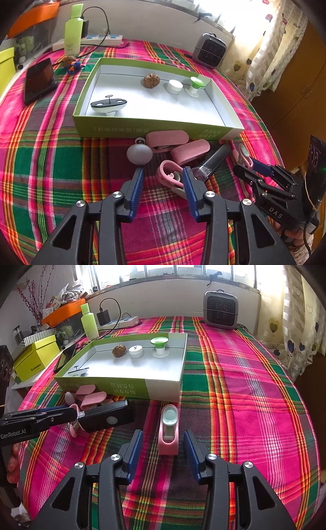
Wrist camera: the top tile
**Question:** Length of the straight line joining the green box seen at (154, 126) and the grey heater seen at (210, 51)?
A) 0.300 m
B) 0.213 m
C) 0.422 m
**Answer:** C

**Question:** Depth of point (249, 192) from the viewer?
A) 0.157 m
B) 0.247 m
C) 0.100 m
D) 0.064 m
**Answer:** A

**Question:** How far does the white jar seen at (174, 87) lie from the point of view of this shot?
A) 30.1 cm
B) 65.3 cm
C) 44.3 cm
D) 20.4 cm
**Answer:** D

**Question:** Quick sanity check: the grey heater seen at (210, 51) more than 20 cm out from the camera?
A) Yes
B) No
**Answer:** A

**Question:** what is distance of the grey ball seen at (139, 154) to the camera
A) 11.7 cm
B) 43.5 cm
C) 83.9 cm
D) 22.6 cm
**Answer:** A

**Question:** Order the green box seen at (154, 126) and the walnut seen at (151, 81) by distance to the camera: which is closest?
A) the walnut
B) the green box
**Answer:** B

